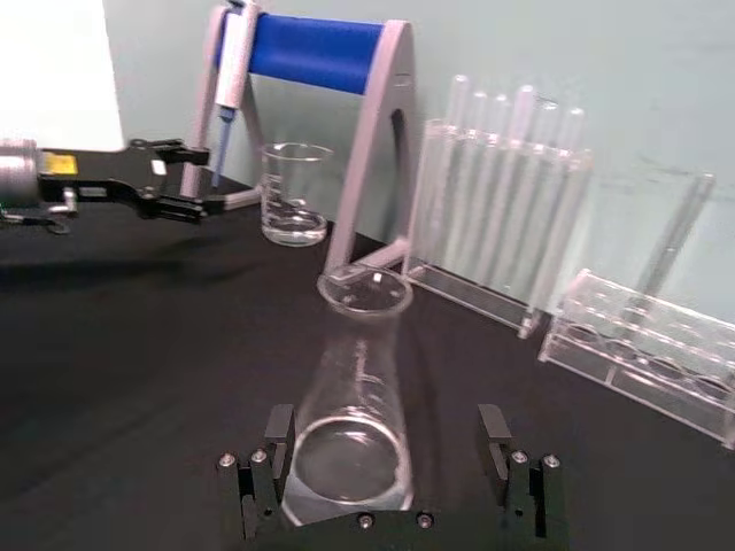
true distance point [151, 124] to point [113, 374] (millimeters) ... 771
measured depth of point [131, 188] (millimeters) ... 393
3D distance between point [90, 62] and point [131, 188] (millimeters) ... 775
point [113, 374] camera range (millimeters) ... 357
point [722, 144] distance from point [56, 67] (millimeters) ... 1119
